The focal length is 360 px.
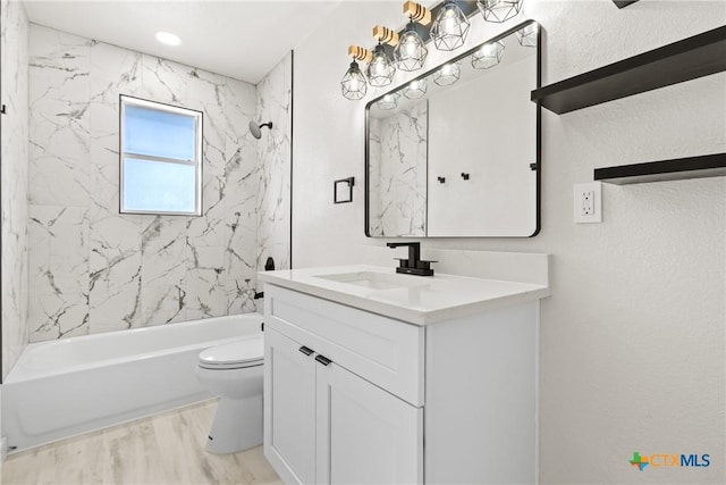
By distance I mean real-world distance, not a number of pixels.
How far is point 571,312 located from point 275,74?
9.49 ft

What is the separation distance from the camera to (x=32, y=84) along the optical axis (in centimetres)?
244

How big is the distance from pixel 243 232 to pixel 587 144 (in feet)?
9.48

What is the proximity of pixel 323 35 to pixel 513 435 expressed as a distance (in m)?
2.43

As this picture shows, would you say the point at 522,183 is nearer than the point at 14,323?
Yes

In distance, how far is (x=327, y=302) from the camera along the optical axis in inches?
48.6

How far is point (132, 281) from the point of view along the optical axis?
282 centimetres

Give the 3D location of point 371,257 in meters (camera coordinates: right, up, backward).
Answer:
(0.05, -0.08, -1.97)

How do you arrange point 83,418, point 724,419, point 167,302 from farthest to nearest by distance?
1. point 167,302
2. point 83,418
3. point 724,419

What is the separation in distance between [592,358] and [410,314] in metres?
0.68

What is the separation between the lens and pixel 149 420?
7.23ft

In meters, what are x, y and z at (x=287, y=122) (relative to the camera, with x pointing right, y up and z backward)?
(-0.59, 0.94, -2.85)

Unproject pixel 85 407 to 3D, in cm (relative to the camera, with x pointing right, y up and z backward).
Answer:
(-157, -93, -205)

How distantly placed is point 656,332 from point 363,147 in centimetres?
152

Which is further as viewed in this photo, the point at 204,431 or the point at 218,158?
the point at 218,158

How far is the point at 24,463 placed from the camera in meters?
1.80

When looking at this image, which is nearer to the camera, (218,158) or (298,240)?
(298,240)

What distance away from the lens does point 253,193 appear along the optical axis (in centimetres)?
344

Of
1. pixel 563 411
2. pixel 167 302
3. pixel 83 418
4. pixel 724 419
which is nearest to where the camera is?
pixel 724 419

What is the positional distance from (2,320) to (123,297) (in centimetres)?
92

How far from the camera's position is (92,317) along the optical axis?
105 inches

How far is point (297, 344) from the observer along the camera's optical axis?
4.63 feet

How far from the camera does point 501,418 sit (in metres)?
1.10
